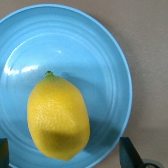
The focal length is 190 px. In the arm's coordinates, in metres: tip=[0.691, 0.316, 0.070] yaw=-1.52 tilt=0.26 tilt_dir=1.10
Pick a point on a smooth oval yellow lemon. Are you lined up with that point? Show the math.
Smooth oval yellow lemon: at (58, 118)
Spot straight below the gripper: (66, 137)
Gap right in the image ≈ -0.007 m
Gap up in the image ≈ 0.017 m
Image right, in the arm's axes = (cos(yaw), sin(yaw)) = (cos(-1.52), sin(-1.52)) = (0.051, -0.999)
Image up, in the arm's axes = (-sin(yaw), cos(yaw)) = (0.999, 0.051)
Move = gap right × image right + gap up × image up = -0.007 × (0.051, -0.999) + 0.017 × (0.999, 0.051) = (0.017, 0.008) m
Target = tip + move = (0.691, 0.316) + (0.017, 0.008) = (0.708, 0.324) m
Distance to move = √(0.017² + 0.008²) = 0.019 m
Lined up (within 0.02 m)? 0.019 < 0.02, so yes
